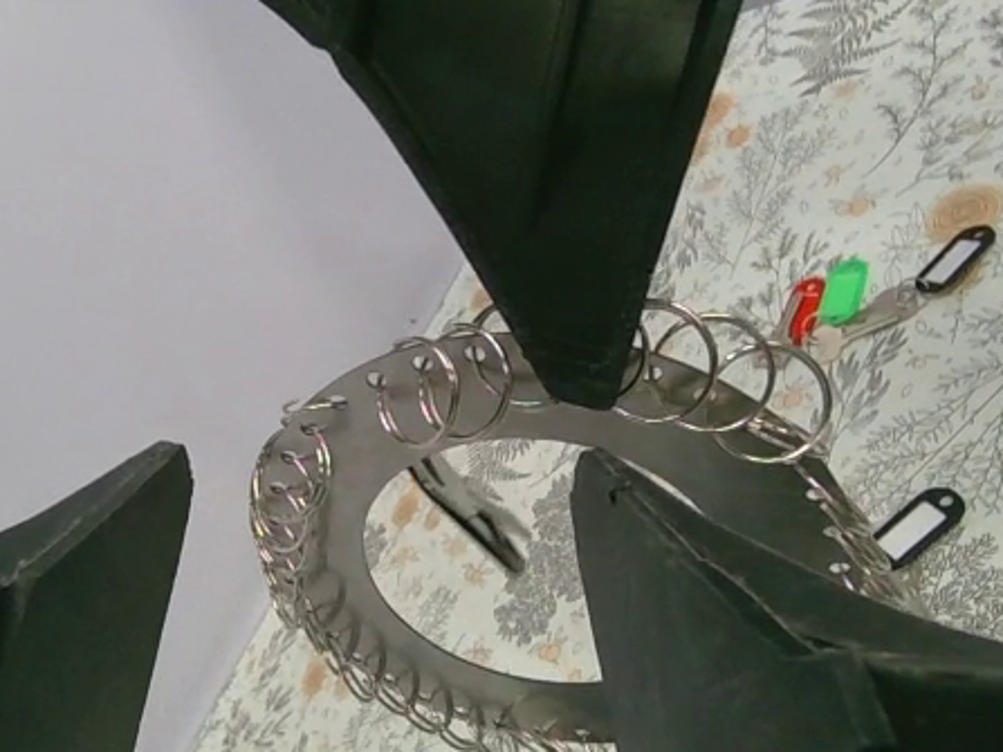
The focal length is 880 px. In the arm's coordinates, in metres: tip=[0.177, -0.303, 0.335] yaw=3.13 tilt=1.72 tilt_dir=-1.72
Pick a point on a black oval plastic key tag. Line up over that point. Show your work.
Black oval plastic key tag: at (972, 243)
Going straight down, the gripper lands: below the picture
Gap right in the picture ≈ 0.138 m
Gap up in the picture ≈ 0.291 m
Picture right, in the arm's axes = (cos(yaw), sin(yaw)) = (cos(3.13), sin(3.13)) = (-1.000, 0.012)
Picture up, in the arm's axes = (-sin(yaw), cos(yaw)) = (-0.012, -1.000)
Move = gap right × picture right + gap up × picture up = 0.138 × (-1.000, 0.012) + 0.291 × (-0.012, -1.000) = (-0.141, -0.289) m
Goal = tip + move = (0.177, -0.303) + (-0.141, -0.289) = (0.036, -0.592) m
Distance to move = √((-0.141)² + (-0.289)²) = 0.322 m
Lined up before moving (within 0.02 m)? 0.322 ≥ 0.02, so no
